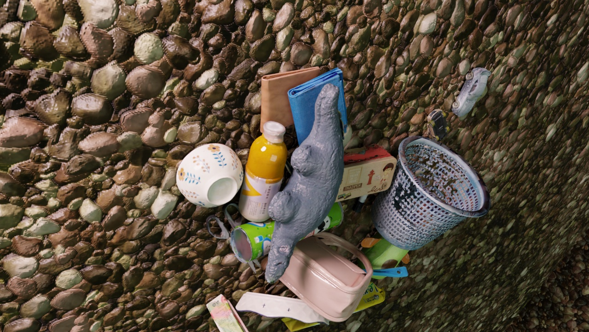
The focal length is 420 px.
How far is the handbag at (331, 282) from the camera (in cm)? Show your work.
Opposite edges: (293, 251), (362, 297)
Actual size ≈ 18.0 cm
Size in the image = √((362 − 293)² + (297 − 251)²) = 83 px
Distance from the camera = focal length × actual size / size in the image = 420 × 18.0 / 83 = 91.1 cm
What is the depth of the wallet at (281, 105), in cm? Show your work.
Opposite edges: (318, 66), (261, 132)
Actual size ≈ 14.8 cm
Size in the image = √((318 − 261)² + (132 − 66)²) = 87 px
Distance from the camera = focal length × actual size / size in the image = 420 × 14.8 / 87 = 71.4 cm
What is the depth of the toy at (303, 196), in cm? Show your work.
Opposite edges: (340, 114), (265, 280)
Actual size ≈ 31.8 cm
Size in the image = √((340 − 265)² + (280 − 114)²) = 182 px
Distance from the camera = focal length × actual size / size in the image = 420 × 31.8 / 182 = 73.4 cm
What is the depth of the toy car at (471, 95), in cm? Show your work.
Opposite edges: (483, 67), (459, 117)
Actual size ≈ 12.7 cm
Size in the image = √((483 − 459)² + (117 − 67)²) = 55 px
Distance from the camera = focal length × actual size / size in the image = 420 × 12.7 / 55 = 97.0 cm
